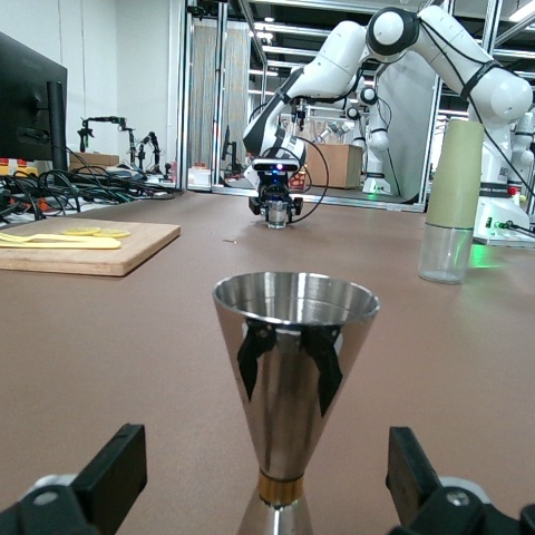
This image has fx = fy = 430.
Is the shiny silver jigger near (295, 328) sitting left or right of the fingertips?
Right
